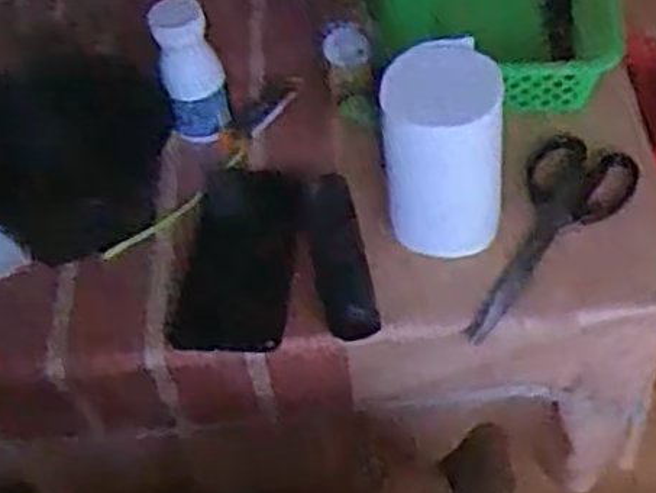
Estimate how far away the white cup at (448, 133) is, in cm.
68.5
